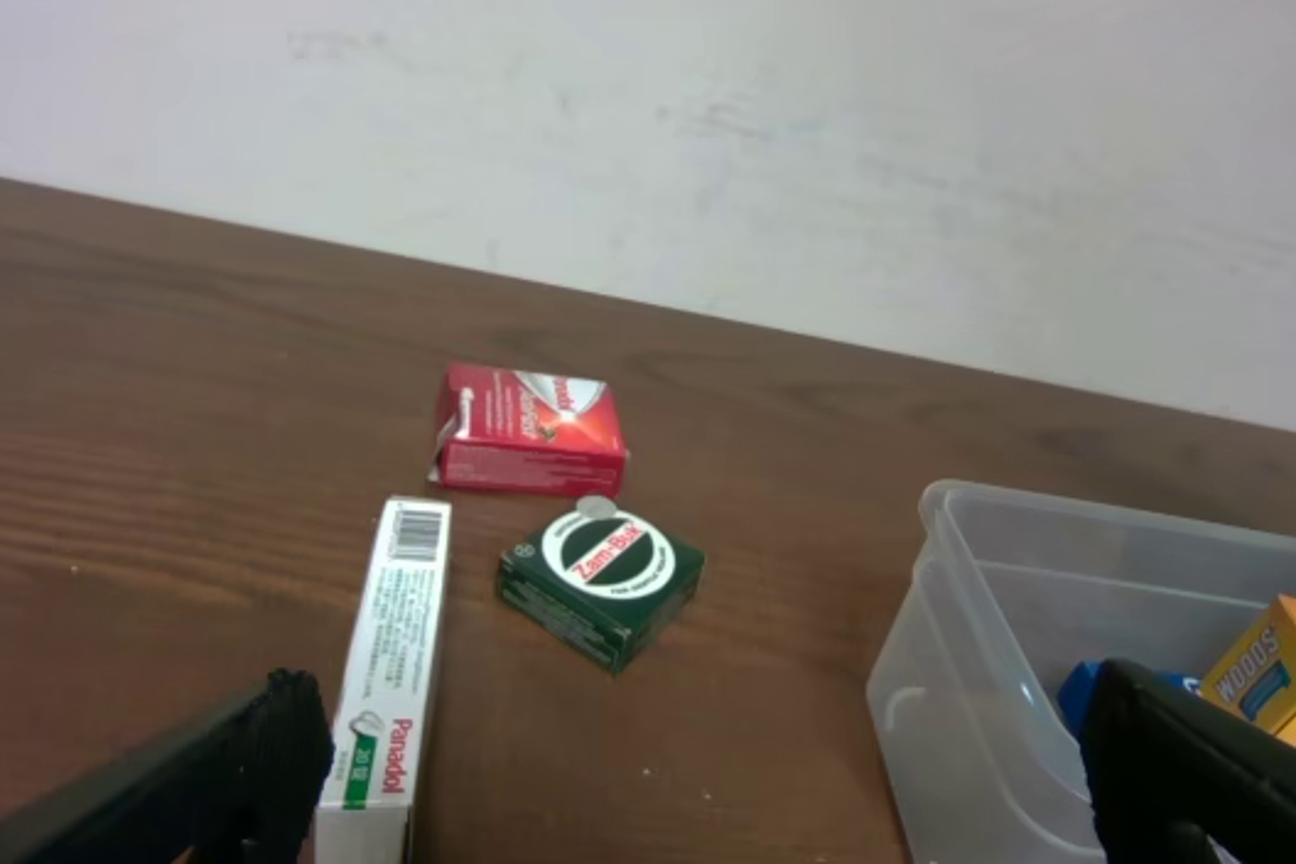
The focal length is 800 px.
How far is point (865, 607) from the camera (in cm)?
38.4
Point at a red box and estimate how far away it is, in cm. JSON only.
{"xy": [528, 423], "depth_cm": 38.7}
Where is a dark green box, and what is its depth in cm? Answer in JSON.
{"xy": [600, 578], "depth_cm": 31.9}
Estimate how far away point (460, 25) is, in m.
0.509
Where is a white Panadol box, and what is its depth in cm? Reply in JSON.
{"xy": [389, 678], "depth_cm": 22.6}
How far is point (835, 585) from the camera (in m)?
0.392
